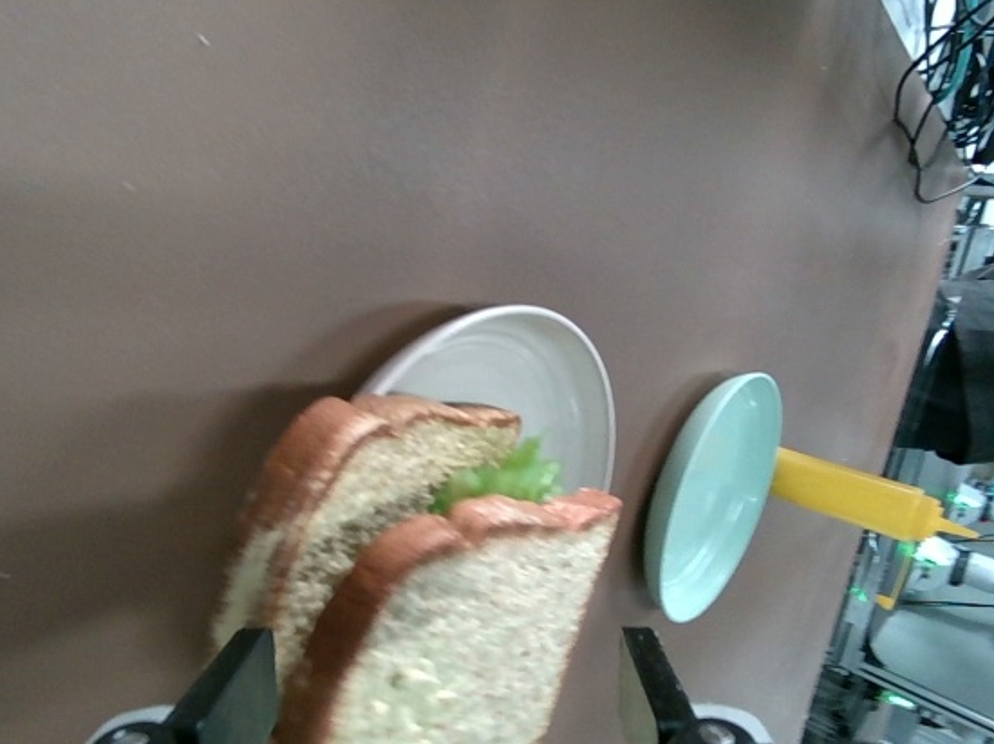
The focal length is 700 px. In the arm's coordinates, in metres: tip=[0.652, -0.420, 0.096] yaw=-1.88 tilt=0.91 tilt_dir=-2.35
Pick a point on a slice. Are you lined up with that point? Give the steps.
Slice: at (355, 468)
Spot straight below the gripper: (345, 580)
Error right in the picture ≈ 0.015 m
Error up in the picture ≈ 0.024 m
Picture right, in the arm's axes = (cos(yaw), sin(yaw)) = (cos(-1.88), sin(-1.88)) = (-0.304, -0.953)
Picture up, in the arm's axes = (-sin(yaw), cos(yaw)) = (0.953, -0.304)
Move = error right × picture right + error up × picture up = 0.015 × (-0.304, -0.953) + 0.024 × (0.953, -0.304) = (0.018, -0.022) m
Target = tip + move = (0.652, -0.420) + (0.018, -0.022) = (0.670, -0.442) m
Length of the move = √(0.018² + (-0.022)²) = 0.028 m
Lined up (within 0.02 m)? 0.028 ≥ 0.02, so no
